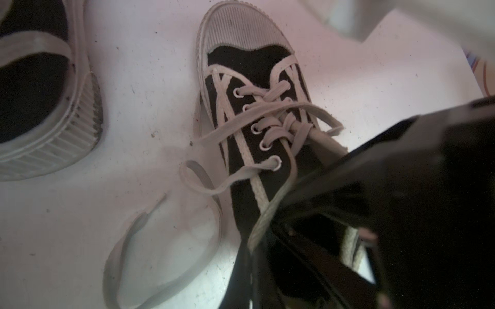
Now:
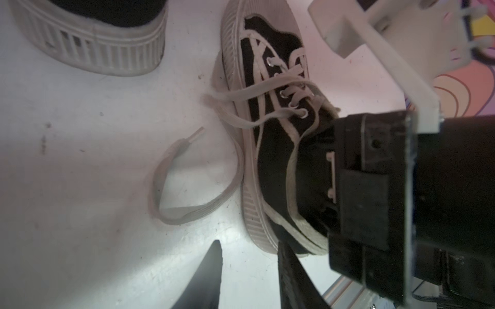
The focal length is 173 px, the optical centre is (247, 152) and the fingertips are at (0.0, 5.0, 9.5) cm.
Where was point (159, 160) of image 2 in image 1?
[115, 242]
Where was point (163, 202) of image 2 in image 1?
[124, 289]
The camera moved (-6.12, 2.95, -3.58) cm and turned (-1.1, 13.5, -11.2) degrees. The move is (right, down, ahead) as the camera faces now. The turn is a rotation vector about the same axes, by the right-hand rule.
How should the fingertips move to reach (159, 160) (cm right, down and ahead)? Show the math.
Same point in image 1: (115, 242)
Lens distortion: small
With the camera's turn undone = (115, 242) rotated by (1.1, -13.5, 11.2) degrees = (16, 223)
Disparity in x = 16 - 159 = -143 px
Pixels from centre = 16 - 247 = -231 px
Depth = (focal length * move right - pixels from centre * move ahead) / disparity = (173 * (-6.12) - (-231) * (-3.58)) / (-143) = (-1058.76 - 826.98) / (-143) = -1885.74 / (-143) = 13.2 cm
Right of the camera = (x - centre x) * depth / focal length = (159 - 247) * 13.2 / 173 = -6.7 cm
Down from the camera = (y - centre y) * depth / focal length = (160 - 152) * 13.2 / 173 = 0.6 cm
From the fingertips = (right, down, depth) - fingertips = (-6.7, 0.6, 13.2) - (0.0, 5.0, 9.5) = (-6.7, -4.4, 3.7) cm
Would closing now pinch that exact spot? no
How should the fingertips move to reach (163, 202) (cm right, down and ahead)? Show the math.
Same point in image 1: (124, 289)
Lens distortion: small
With the camera's turn undone = (124, 289) rotated by (1.1, -13.5, 11.2) degrees = (18, 281)
Disparity in x = 18 - 163 = -145 px
Pixels from centre = 18 - 247 = -229 px
Depth = (focal length * move right - pixels from centre * move ahead) / disparity = (173 * (-6.12) - (-229) * (-3.58)) / (-145) = (-1058.76 - 819.82) / (-145) = -1878.58 / (-145) = 13.0 cm
Right of the camera ≈ -6.3 cm
Down from the camera ≈ 3.5 cm
From the fingertips = (right, down, depth) - fingertips = (-6.3, 3.5, 13.0) - (0.0, 5.0, 9.5) = (-6.3, -1.5, 3.5) cm
Would closing now pinch that exact spot? no
